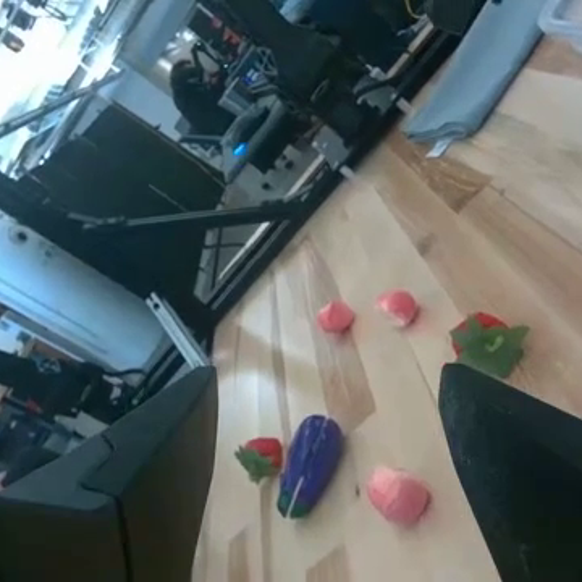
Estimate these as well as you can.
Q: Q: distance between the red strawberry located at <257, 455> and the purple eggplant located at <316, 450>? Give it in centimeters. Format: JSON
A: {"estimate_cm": 7.8}
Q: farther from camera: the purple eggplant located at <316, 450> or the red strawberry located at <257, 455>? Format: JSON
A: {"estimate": "red strawberry"}
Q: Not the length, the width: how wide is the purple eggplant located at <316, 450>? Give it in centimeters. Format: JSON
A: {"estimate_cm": 3.3}
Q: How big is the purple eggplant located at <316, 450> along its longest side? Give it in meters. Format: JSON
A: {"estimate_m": 0.072}
